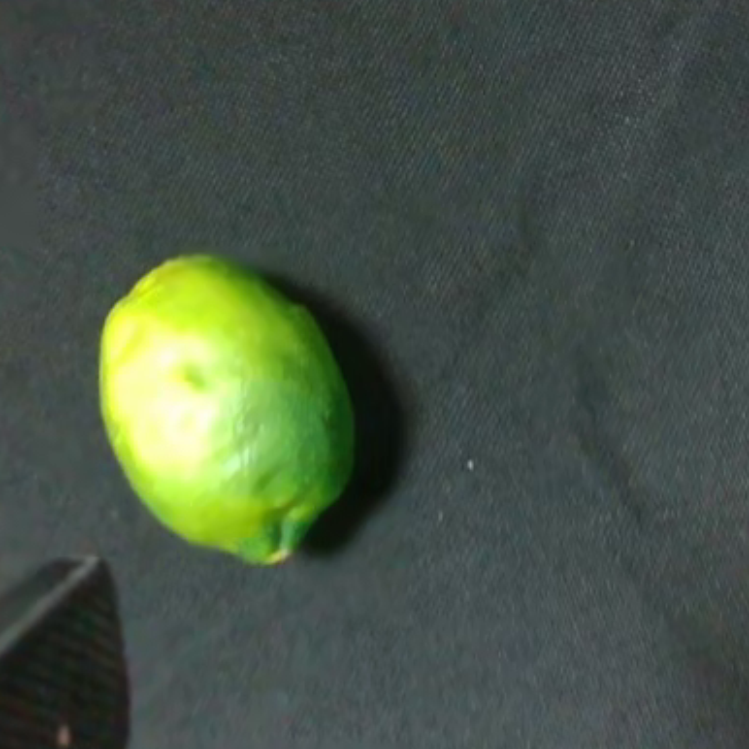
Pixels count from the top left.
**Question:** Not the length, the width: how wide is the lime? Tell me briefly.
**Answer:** The real width of the lime is roughly 77 mm.

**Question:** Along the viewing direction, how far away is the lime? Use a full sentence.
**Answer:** The picture puts the lime at a depth of 297 mm.

